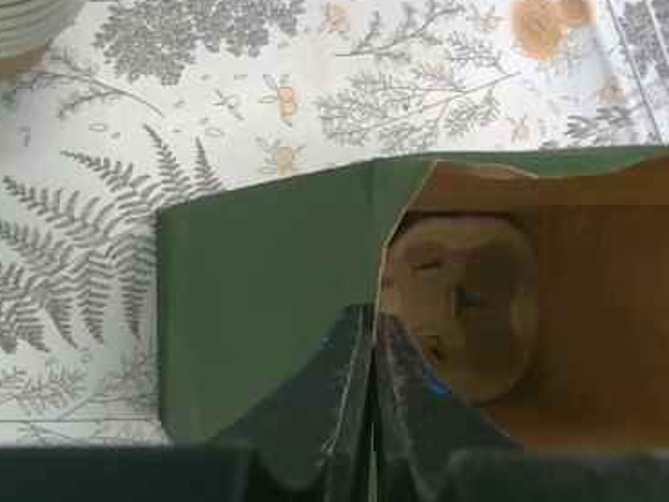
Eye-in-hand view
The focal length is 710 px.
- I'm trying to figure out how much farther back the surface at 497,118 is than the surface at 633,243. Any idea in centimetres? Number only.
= 11.6
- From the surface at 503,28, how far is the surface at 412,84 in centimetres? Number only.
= 8.6
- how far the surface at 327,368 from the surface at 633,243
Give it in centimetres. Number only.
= 29.1
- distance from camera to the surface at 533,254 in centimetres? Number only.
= 40.4
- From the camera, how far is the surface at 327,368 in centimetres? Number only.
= 10.7
